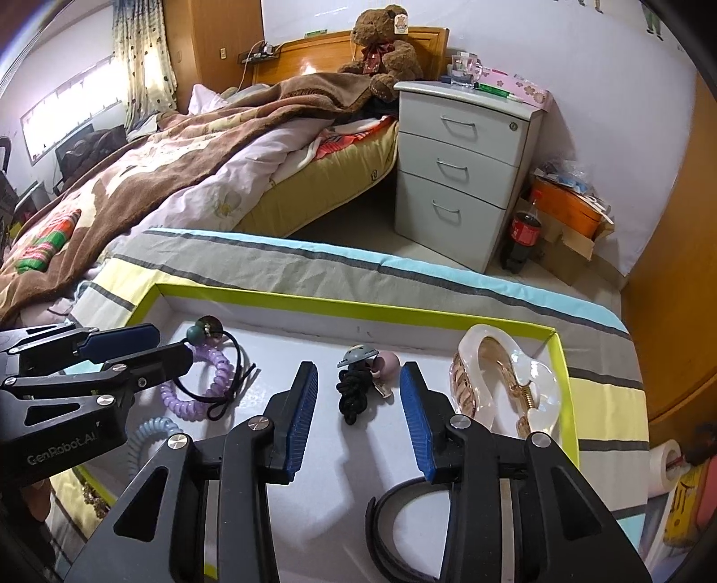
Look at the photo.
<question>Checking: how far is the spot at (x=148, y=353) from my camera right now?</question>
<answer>The depth is 106mm.</answer>
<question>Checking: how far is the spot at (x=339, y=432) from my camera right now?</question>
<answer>The depth is 135mm.</answer>
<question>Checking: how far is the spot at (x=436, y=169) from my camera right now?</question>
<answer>The depth is 758mm.</answer>
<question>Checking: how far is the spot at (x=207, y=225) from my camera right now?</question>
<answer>The depth is 461mm.</answer>
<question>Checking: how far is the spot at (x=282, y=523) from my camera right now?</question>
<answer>The depth is 101mm.</answer>
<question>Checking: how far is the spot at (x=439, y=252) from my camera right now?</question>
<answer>The depth is 972mm.</answer>
